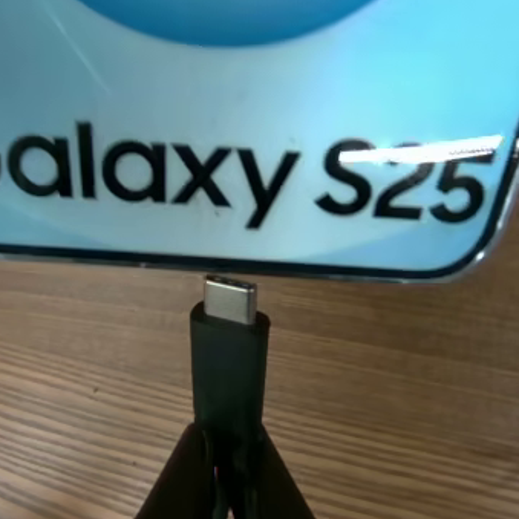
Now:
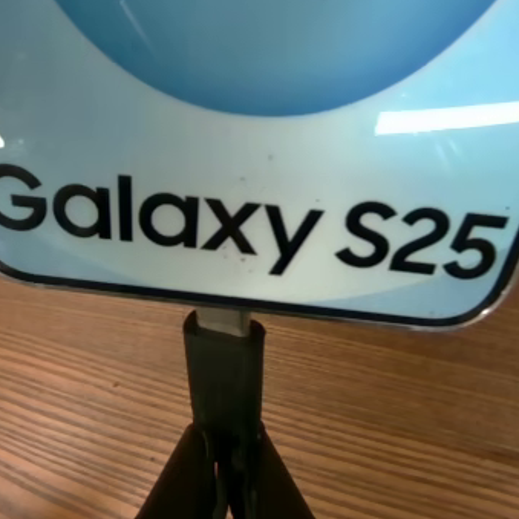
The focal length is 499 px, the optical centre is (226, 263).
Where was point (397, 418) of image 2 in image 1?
[377, 414]
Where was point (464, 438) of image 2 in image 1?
[443, 431]
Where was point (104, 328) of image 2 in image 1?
[83, 333]
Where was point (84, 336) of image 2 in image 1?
[63, 341]
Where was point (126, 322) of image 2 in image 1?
[105, 326]
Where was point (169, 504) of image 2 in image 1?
on the gripper
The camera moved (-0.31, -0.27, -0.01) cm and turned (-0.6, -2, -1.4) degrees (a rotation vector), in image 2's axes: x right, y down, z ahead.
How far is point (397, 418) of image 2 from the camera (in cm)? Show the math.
Same point in image 1: (377, 414)
Lens distortion: small
Without the rotation = (377, 414) rotated by (0.6, 2, 1.4) degrees = (392, 414)
Parallax in x = 392 - 397 = -5 px, too small to triangulate
Depth: about 26.9 cm
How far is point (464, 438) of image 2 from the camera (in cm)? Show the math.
Same point in image 1: (443, 431)
Lens distortion: small
Without the rotation = (443, 431) rotated by (0.6, 2, 1.4) degrees = (459, 433)
Parallax in x = 459 - 464 = -5 px, too small to triangulate
Depth: about 25.8 cm
